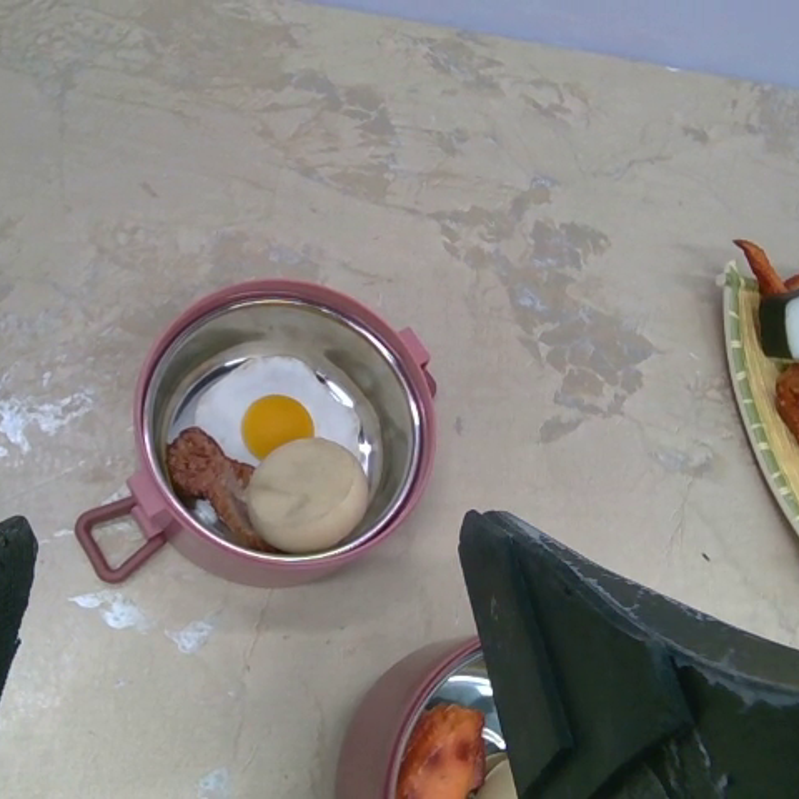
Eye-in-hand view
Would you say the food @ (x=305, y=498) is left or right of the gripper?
right

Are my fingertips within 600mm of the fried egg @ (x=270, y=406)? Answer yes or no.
yes

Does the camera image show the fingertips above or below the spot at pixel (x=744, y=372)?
below

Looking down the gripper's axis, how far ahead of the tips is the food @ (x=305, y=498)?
about 4.2in

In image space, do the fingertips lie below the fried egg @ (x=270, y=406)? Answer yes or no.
yes

